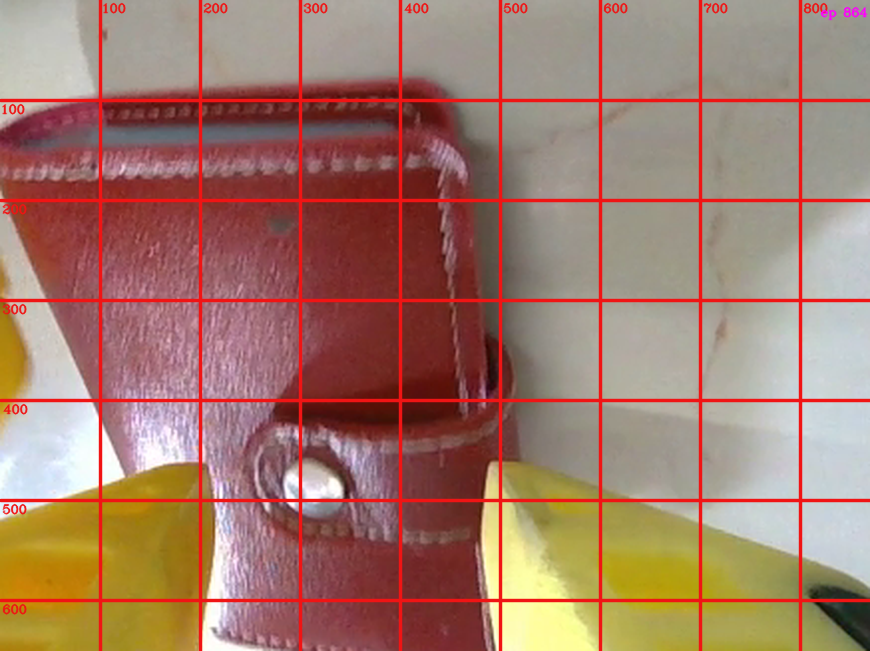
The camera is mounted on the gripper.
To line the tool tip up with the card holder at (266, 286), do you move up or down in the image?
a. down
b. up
b. up
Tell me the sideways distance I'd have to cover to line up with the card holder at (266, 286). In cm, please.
left by 1.2 centimetres
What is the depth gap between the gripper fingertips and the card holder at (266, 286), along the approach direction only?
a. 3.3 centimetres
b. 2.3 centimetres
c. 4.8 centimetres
b. 2.3 centimetres
